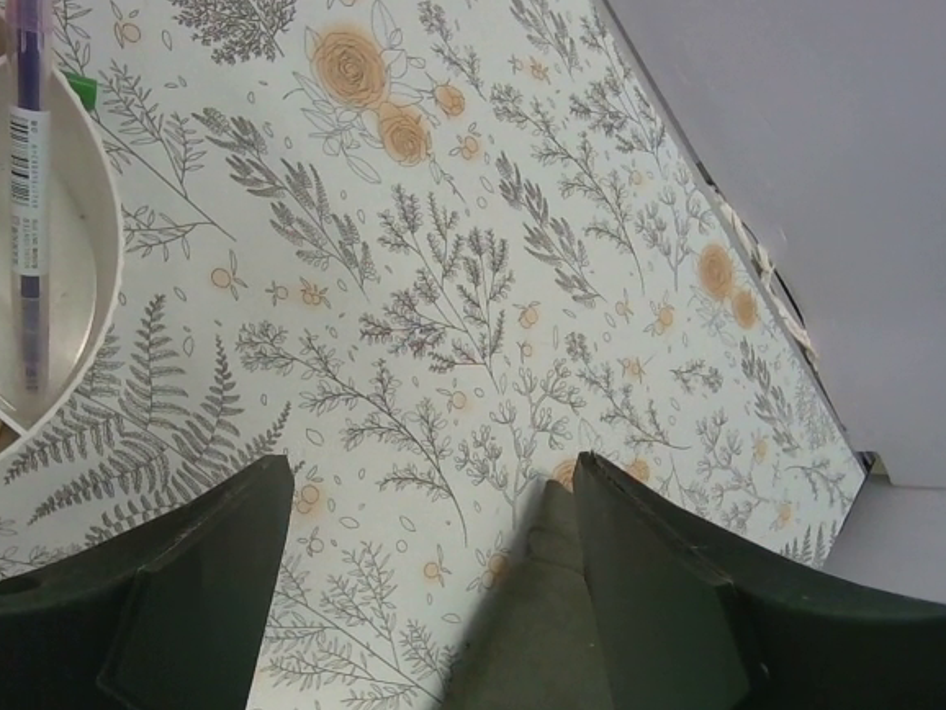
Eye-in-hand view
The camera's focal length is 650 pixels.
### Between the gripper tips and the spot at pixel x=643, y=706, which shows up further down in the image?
the spot at pixel x=643, y=706

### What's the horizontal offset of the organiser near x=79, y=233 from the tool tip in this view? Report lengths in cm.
left: 10.6

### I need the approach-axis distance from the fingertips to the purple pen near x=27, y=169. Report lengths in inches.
2.9

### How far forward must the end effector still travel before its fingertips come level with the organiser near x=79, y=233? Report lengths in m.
0.076

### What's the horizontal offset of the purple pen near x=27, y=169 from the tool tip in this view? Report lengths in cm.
left: 11.1

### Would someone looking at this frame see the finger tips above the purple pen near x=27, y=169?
no

